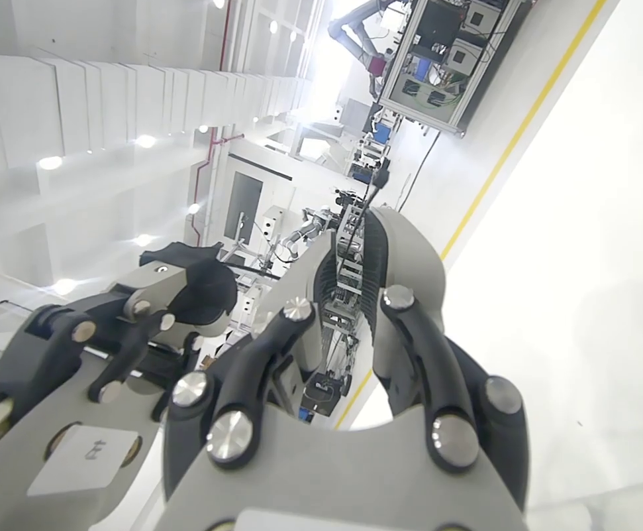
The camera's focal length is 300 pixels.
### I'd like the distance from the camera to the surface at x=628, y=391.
I'd estimate 157 millimetres.

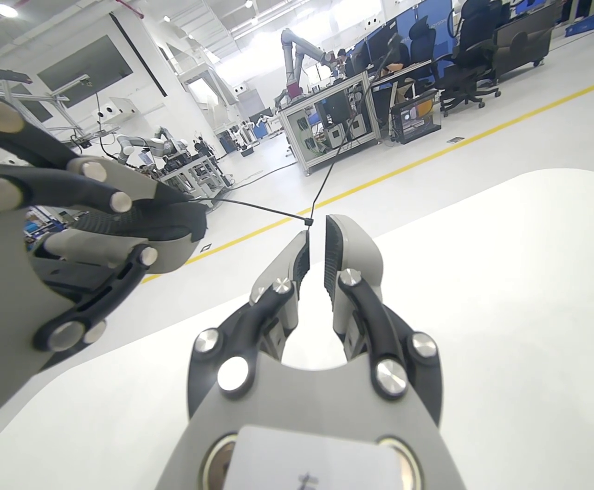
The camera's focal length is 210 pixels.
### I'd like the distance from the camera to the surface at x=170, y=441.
I'd estimate 235 millimetres.

